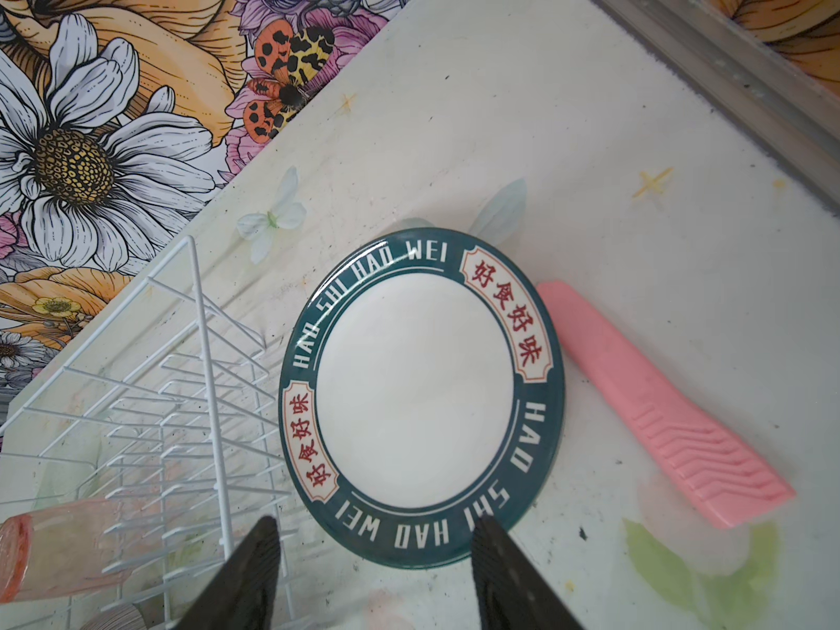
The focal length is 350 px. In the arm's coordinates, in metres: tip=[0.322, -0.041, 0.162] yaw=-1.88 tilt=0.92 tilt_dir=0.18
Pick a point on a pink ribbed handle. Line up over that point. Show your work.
Pink ribbed handle: at (722, 475)
Going straight down, the gripper lands at: (489, 494)
Error right in the picture ≈ 0.101 m
Error up in the picture ≈ 0.009 m
Picture right, in the arm's axes = (cos(yaw), sin(yaw)) = (cos(-1.88), sin(-1.88)) = (-0.304, -0.953)
Picture up, in the arm's axes = (-sin(yaw), cos(yaw)) = (0.953, -0.304)
Move = error right × picture right + error up × picture up = 0.101 × (-0.304, -0.953) + 0.009 × (0.953, -0.304) = (-0.022, -0.099) m
New position = tip + move = (0.322, -0.041) + (-0.022, -0.099) = (0.300, -0.140) m
Distance to move = √((-0.022)² + (-0.099)²) = 0.101 m
Already lined up (within 0.02 m)? 0.101 ≥ 0.02, so no
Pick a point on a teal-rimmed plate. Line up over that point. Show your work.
Teal-rimmed plate: at (421, 379)
Going straight down, the gripper lands at: (489, 494)
Error right in the picture ≈ -0.044 m
Error up in the picture ≈ 0.066 m
Picture right, in the arm's axes = (cos(yaw), sin(yaw)) = (cos(-1.88), sin(-1.88)) = (-0.304, -0.953)
Picture up, in the arm's axes = (-sin(yaw), cos(yaw)) = (0.953, -0.304)
Move = error right × picture right + error up × picture up = -0.044 × (-0.304, -0.953) + 0.066 × (0.953, -0.304) = (0.076, 0.022) m
New position = tip + move = (0.322, -0.041) + (0.076, 0.022) = (0.398, -0.019) m
Distance to move = √(0.076² + 0.022²) = 0.079 m
Already lined up (within 0.02 m)? 0.079 ≥ 0.02, so no
